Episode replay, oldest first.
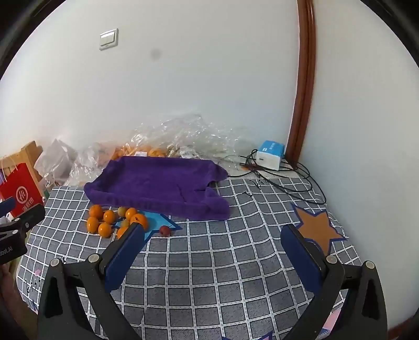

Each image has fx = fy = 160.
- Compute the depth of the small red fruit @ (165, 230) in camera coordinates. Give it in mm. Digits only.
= 315
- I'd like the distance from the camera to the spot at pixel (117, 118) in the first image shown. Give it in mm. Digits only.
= 561
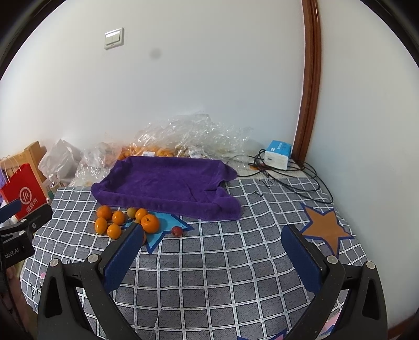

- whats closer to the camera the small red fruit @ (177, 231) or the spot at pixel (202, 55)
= small red fruit @ (177, 231)
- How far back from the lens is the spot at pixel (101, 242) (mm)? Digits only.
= 276
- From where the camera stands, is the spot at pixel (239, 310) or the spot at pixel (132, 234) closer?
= spot at pixel (132, 234)
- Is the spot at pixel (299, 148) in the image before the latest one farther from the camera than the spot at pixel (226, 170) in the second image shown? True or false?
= true
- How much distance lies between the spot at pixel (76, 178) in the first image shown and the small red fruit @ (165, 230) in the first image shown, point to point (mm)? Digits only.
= 407
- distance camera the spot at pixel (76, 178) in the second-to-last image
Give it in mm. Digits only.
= 420
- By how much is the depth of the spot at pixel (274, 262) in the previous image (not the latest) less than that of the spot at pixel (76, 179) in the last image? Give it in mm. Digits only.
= 153
